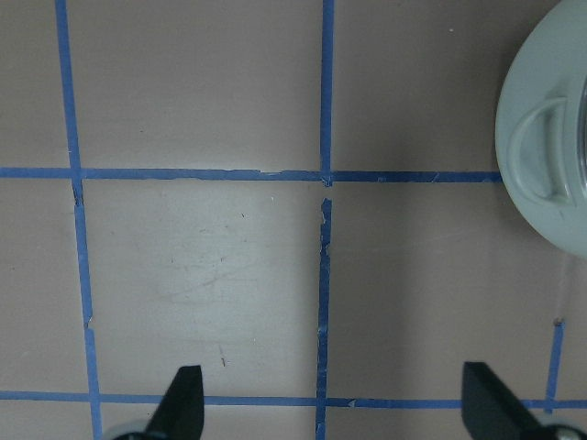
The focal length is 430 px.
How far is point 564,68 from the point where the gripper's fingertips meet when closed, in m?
0.260

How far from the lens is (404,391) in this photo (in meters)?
0.447

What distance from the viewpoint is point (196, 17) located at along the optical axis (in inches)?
14.96

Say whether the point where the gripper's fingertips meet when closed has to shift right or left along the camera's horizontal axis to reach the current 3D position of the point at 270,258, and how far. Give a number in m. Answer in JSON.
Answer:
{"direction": "left", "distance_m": 0.038}

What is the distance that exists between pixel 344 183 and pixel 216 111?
13.7 centimetres

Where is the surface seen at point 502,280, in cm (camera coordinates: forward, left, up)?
(42.3, -20.5, -5.9)

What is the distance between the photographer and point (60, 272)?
1.402ft

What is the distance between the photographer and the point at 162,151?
1.322 feet

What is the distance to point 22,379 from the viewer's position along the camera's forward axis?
0.451 meters

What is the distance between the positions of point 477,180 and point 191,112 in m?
0.277

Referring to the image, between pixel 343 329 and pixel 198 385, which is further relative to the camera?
pixel 343 329

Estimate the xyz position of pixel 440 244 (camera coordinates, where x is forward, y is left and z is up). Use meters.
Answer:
(0.417, -0.142, -0.022)

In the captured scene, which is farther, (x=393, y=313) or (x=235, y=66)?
(x=393, y=313)

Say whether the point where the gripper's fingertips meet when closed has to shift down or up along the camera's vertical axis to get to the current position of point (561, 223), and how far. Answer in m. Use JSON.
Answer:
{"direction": "up", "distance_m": 0.056}

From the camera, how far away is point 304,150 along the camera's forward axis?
1.316ft

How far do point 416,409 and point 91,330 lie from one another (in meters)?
0.351

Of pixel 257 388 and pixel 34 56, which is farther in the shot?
pixel 257 388

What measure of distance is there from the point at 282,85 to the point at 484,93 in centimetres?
18.5

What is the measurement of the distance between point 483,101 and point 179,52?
28.2 centimetres

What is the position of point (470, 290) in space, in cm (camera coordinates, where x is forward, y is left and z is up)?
(42.5, -17.4, -6.8)

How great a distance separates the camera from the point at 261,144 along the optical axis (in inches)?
15.77

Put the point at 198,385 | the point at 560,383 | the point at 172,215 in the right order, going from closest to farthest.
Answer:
the point at 198,385 < the point at 172,215 < the point at 560,383

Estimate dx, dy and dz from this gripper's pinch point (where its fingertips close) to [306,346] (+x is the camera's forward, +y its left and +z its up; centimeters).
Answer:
(27.9, 0.1, -7.2)

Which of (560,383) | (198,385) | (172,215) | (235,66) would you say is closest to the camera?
(198,385)

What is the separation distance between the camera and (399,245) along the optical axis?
1.369ft

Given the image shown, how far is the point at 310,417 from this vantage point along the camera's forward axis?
454mm

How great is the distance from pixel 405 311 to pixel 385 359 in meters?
0.057
